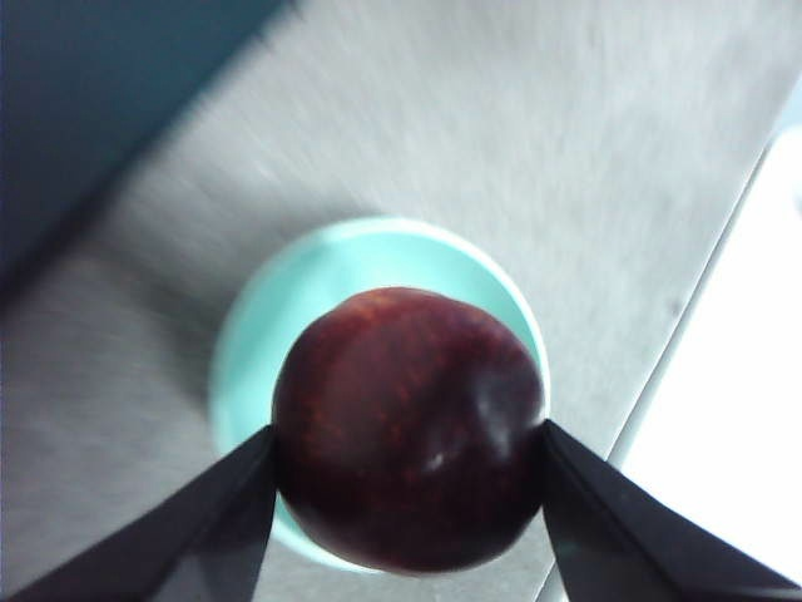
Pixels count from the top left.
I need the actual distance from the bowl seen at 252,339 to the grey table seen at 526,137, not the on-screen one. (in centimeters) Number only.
18.1
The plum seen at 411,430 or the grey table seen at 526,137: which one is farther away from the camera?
grey table
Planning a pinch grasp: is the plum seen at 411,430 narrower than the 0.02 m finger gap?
no
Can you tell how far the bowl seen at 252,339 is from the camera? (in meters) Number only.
0.208
